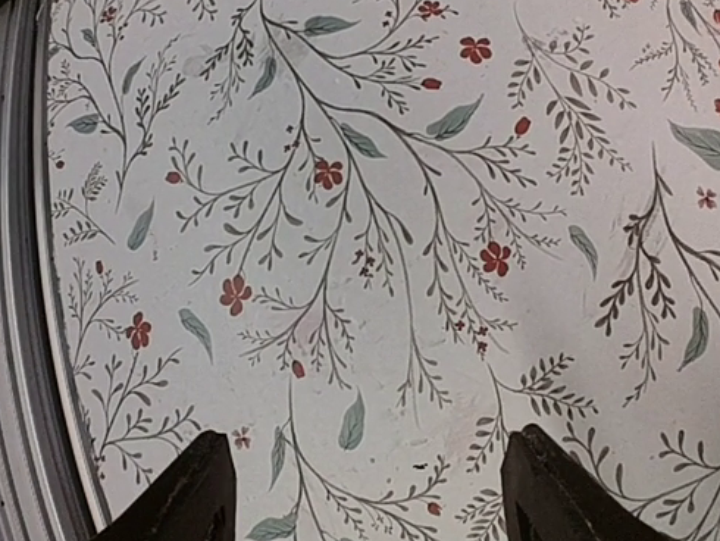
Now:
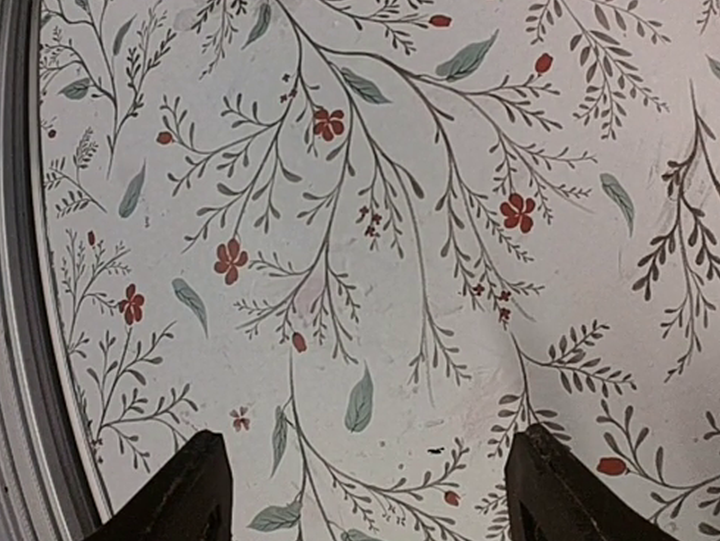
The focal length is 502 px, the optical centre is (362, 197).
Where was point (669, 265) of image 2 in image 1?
[628, 305]
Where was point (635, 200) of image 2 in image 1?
[599, 249]
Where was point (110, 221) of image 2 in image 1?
[119, 252]
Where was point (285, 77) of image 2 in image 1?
[289, 128]
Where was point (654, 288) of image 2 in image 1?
[614, 326]
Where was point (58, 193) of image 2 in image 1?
[65, 222]
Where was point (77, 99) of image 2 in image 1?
[85, 133]
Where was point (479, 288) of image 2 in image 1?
[460, 324]
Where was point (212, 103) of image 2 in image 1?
[219, 148]
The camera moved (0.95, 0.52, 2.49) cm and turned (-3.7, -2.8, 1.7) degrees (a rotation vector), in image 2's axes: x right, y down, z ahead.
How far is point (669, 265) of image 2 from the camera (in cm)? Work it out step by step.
In image 1: (628, 305)
Lens distortion: too large to triangulate
Depth by eye ≈ 15.7 cm
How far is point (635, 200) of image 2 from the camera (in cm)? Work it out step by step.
In image 1: (599, 249)
Lens distortion: too large to triangulate
Depth by eye ≈ 16.6 cm
